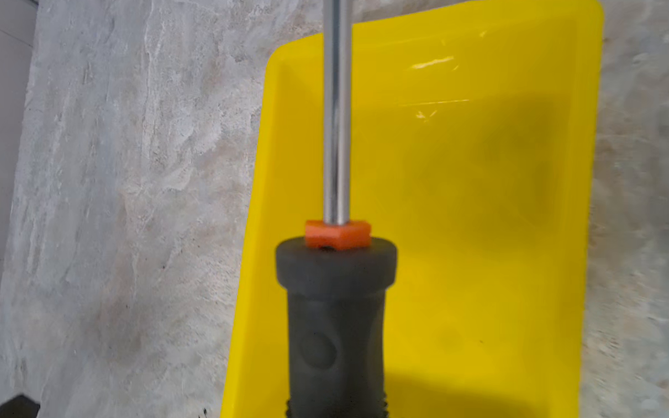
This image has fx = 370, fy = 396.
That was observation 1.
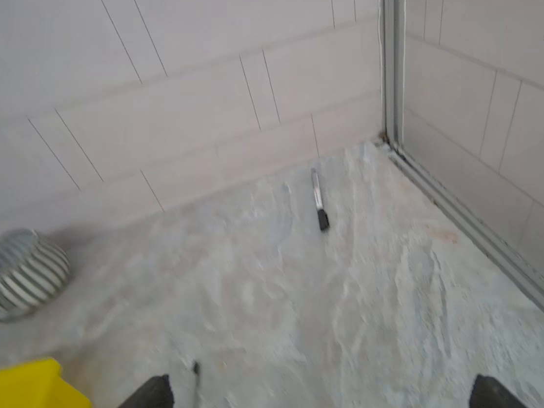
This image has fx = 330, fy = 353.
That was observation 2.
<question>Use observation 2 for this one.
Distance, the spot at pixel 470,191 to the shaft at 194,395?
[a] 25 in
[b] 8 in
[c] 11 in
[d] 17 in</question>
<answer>[d] 17 in</answer>
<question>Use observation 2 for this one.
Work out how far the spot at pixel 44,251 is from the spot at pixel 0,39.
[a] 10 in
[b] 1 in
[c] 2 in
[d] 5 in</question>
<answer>[a] 10 in</answer>
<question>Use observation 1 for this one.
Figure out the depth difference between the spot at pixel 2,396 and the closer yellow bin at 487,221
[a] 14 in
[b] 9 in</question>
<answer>[b] 9 in</answer>
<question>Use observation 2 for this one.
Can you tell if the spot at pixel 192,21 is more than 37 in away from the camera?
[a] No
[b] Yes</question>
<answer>[a] No</answer>
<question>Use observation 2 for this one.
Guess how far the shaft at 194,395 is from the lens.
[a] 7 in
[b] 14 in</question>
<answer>[b] 14 in</answer>
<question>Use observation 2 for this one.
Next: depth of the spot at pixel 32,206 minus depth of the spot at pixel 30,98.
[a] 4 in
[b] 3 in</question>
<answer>[b] 3 in</answer>
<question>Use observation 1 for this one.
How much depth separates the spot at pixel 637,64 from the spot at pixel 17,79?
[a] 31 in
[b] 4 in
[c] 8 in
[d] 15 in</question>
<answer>[d] 15 in</answer>
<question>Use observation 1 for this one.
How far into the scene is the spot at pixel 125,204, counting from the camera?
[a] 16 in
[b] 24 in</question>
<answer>[a] 16 in</answer>
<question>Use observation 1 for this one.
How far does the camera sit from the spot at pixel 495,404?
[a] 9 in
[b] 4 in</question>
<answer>[a] 9 in</answer>
